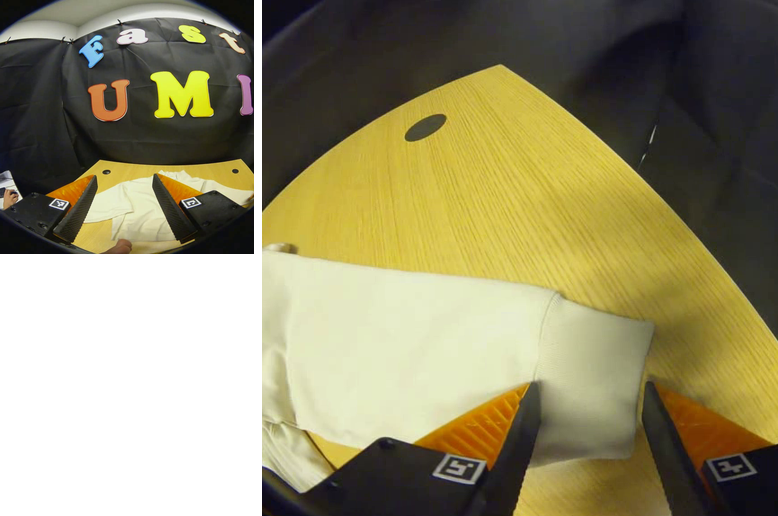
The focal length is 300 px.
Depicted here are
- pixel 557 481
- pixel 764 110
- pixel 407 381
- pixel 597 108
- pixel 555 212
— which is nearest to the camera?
pixel 557 481

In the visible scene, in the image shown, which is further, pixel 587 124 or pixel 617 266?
pixel 587 124

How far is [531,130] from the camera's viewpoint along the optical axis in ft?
0.84

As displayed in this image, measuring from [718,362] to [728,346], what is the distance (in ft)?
0.04

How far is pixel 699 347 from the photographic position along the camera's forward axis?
12.7 centimetres

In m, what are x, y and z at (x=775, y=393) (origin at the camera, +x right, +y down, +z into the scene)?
(0.141, 0.091, 0.097)

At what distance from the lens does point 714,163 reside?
440 millimetres

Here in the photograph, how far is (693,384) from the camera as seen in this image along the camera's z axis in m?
0.12

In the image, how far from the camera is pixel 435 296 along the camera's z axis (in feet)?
0.60

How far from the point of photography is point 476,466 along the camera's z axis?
2.53 inches

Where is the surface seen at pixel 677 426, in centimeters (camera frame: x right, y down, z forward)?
(5.5, 7.4, 7.9)

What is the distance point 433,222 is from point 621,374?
7.15 inches

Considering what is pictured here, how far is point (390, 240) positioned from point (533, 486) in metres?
0.23

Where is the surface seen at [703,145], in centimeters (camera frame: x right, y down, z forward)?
(34.4, -26.4, 43.9)

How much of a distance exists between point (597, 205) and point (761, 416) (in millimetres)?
190

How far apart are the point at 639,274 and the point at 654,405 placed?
8.6cm

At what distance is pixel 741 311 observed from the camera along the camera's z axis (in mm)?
128

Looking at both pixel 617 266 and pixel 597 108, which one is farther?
pixel 597 108

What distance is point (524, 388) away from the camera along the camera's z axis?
0.13 metres

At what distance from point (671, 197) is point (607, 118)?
28.9 cm

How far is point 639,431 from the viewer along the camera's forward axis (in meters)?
0.12

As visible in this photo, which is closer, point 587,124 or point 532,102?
point 532,102

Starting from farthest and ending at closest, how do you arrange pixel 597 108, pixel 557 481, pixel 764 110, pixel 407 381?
1. pixel 597 108
2. pixel 764 110
3. pixel 407 381
4. pixel 557 481
